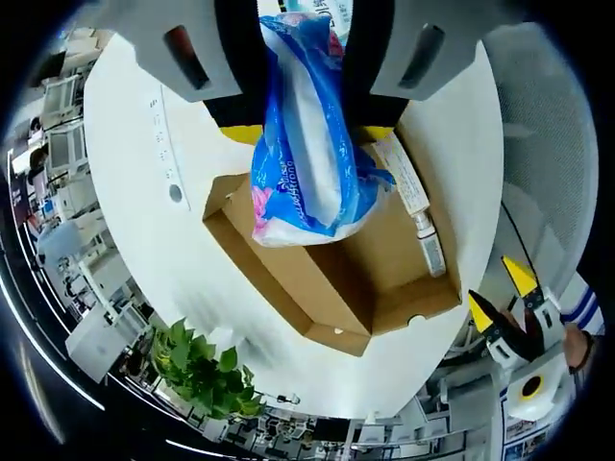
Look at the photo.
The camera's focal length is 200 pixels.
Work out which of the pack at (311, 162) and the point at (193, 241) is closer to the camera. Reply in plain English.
Closer: the pack at (311, 162)

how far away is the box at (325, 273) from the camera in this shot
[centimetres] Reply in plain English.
Roughly 24.4 cm from the viewpoint.

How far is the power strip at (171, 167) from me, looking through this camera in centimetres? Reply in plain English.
Maybe 32.5 cm.

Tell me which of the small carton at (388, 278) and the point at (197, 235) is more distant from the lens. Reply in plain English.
The point at (197, 235) is the more distant one.

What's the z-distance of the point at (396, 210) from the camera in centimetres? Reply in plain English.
About 26.7 cm from the camera.

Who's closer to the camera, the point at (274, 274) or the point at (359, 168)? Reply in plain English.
The point at (359, 168) is closer to the camera.

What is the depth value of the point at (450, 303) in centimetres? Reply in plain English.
I'd estimate 22.7 cm.

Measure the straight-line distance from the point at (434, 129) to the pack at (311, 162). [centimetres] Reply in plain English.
Around 23.8 cm.

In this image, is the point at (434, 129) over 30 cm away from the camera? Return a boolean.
false

